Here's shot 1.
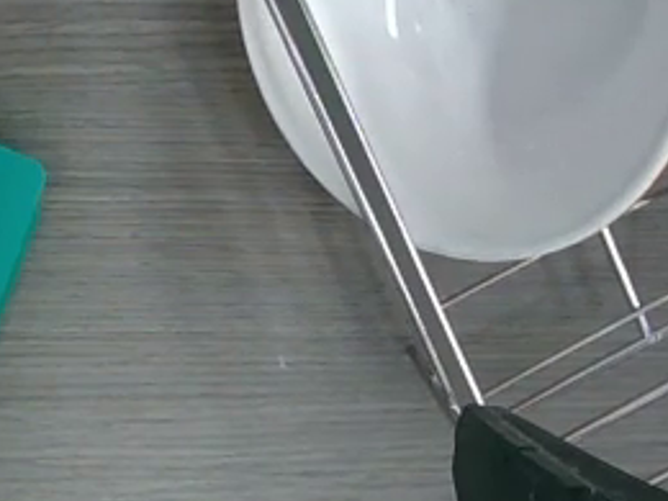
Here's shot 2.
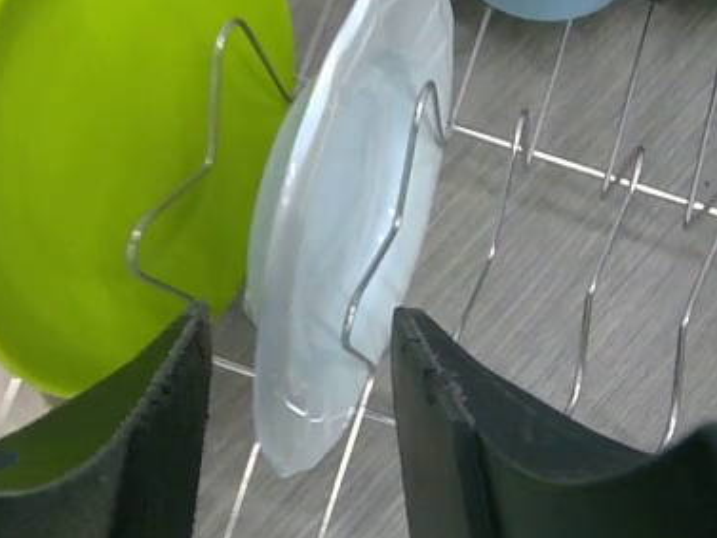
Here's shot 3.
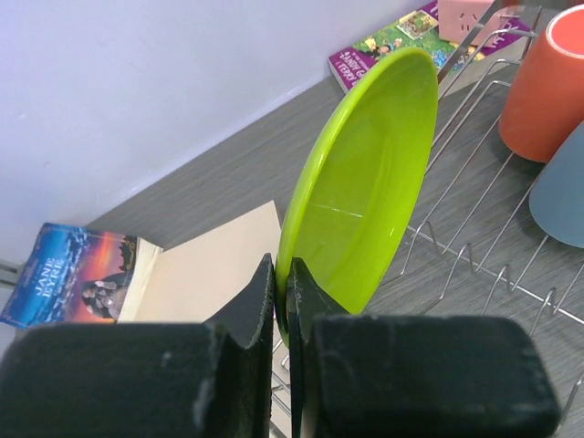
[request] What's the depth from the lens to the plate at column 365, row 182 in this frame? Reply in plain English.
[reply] 200 millimetres.
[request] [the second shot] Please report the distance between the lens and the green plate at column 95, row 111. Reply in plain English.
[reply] I'd estimate 192 millimetres.
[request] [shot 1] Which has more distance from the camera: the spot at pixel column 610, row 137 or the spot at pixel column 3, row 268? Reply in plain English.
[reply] The farther one is the spot at pixel column 3, row 268.
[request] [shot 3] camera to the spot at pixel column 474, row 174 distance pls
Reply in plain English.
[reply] 367 millimetres from the camera.
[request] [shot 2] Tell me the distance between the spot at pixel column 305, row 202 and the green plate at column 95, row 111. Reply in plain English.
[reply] 82 millimetres or so.
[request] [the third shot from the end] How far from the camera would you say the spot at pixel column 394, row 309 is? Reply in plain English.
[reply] It's about 320 millimetres away.
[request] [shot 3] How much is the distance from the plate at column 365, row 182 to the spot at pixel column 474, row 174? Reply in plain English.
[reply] Around 223 millimetres, point to point.
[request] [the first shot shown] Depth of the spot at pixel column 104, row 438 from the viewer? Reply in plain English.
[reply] Roughly 298 millimetres from the viewpoint.
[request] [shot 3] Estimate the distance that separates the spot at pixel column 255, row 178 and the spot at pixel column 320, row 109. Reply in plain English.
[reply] It's about 126 millimetres.
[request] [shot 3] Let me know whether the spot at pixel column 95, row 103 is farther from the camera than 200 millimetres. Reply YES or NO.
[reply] YES
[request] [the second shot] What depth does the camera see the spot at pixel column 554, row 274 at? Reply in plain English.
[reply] About 304 millimetres from the camera.
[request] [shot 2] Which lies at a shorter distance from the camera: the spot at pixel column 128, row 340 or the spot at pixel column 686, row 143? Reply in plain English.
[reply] The nearer one is the spot at pixel column 128, row 340.
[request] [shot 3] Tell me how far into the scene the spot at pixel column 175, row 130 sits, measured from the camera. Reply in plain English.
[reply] Roughly 480 millimetres.
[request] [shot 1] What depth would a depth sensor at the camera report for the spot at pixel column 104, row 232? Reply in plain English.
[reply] About 294 millimetres from the camera.
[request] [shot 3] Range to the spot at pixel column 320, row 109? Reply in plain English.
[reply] 473 millimetres or so.
